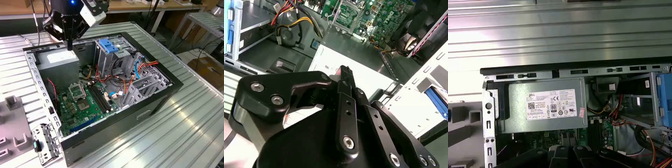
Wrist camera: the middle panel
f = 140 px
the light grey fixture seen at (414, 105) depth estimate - 45.3 cm
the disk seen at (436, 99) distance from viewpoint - 33.2 cm
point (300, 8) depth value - 28.6 cm
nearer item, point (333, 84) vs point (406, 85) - point (333, 84)
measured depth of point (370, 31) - 31.4 cm
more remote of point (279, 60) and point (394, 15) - point (394, 15)
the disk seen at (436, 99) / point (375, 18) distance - 24.1 cm
